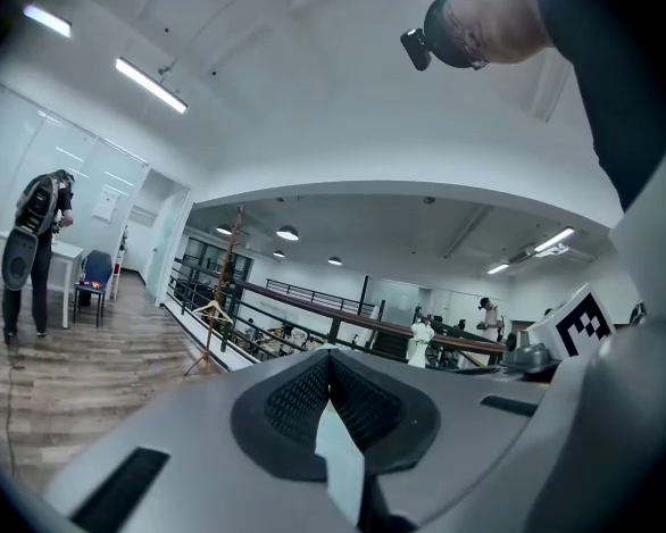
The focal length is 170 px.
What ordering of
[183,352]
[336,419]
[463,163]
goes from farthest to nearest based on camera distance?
[183,352] → [463,163] → [336,419]

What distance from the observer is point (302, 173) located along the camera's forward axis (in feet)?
5.73

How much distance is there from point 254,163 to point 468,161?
8.747 feet

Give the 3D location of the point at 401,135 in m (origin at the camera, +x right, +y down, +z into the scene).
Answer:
(0.682, -1.279, 1.383)

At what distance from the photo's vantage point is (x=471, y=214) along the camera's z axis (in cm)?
318.6

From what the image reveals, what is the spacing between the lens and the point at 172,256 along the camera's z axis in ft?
8.18

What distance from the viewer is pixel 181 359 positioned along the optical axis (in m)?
1.30

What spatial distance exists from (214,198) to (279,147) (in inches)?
55.80

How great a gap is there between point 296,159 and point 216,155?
2.48m

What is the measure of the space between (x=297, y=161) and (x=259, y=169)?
2.169ft

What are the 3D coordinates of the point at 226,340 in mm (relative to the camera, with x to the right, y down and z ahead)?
(-1254, 883, 1742)

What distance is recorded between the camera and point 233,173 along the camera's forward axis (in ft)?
7.81

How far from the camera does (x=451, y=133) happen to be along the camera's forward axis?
1.20 metres

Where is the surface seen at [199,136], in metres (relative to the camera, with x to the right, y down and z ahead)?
(-2.598, -2.563, 2.340)

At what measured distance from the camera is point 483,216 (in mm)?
2958

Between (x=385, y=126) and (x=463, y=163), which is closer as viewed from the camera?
(x=463, y=163)

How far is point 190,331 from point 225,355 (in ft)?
2.50

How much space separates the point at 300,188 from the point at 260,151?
122.6cm

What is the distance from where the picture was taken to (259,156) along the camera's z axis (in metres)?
2.18

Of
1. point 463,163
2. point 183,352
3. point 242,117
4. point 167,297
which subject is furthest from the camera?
point 167,297

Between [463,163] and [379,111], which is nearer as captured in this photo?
[463,163]

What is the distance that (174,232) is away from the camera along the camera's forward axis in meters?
2.47

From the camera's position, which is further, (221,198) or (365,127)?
(221,198)
